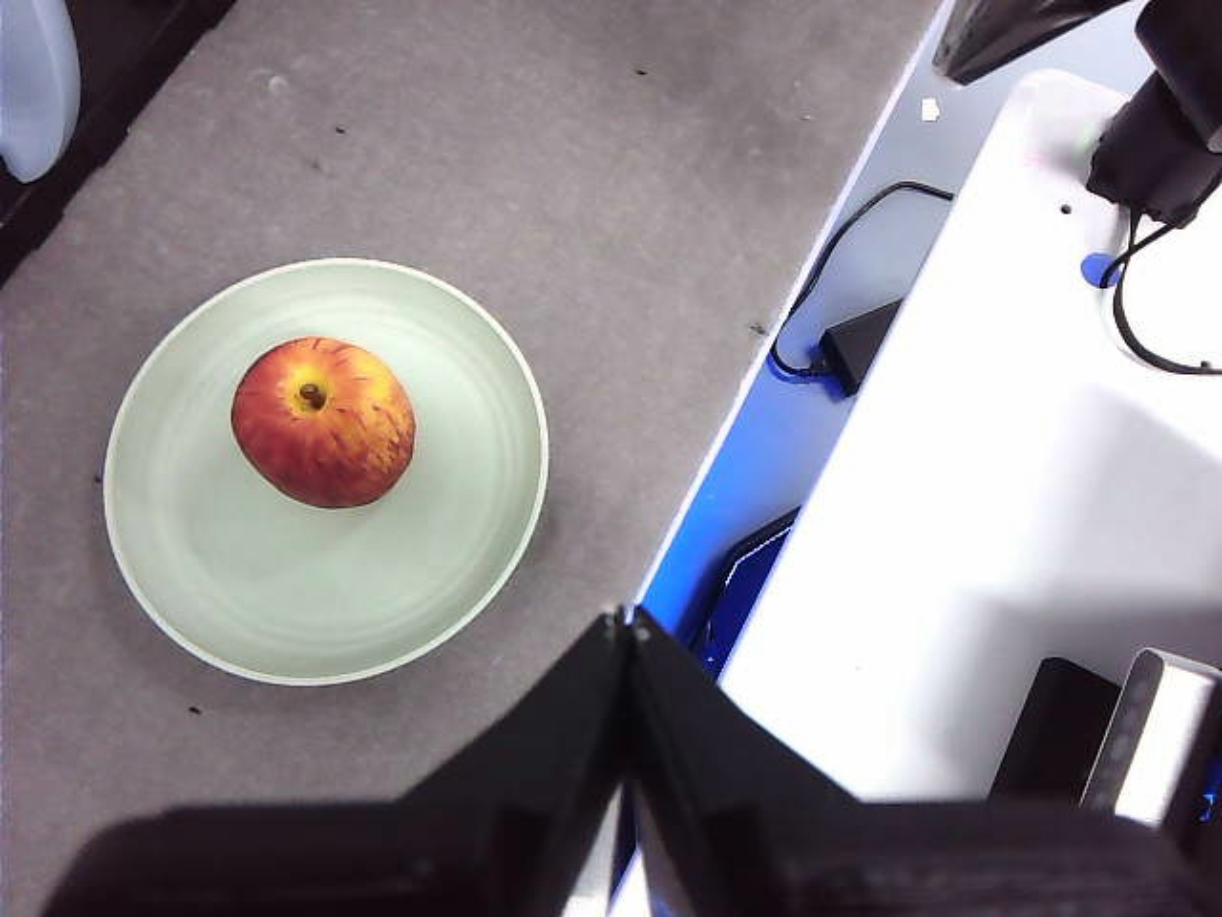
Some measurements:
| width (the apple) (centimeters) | 7.7 |
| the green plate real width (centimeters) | 19.8 |
